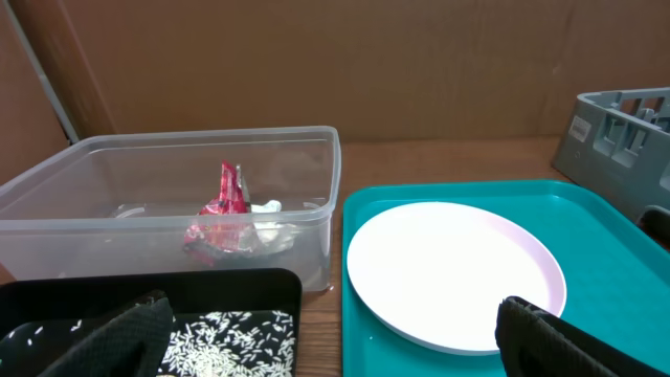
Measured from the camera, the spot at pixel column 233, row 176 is 0.367 m away.
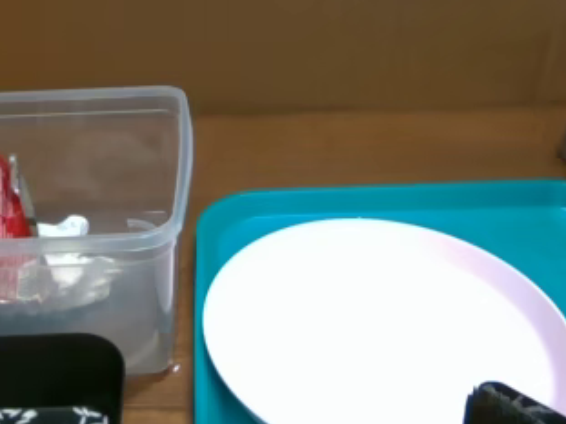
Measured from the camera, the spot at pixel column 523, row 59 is 0.619 m away.
